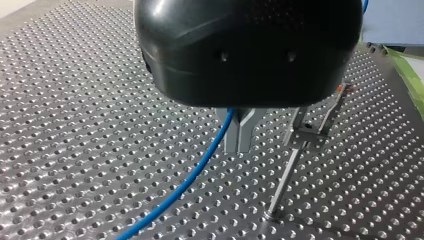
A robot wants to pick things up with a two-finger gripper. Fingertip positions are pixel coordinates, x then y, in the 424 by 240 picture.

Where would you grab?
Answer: [[284, 113], [348, 124]]

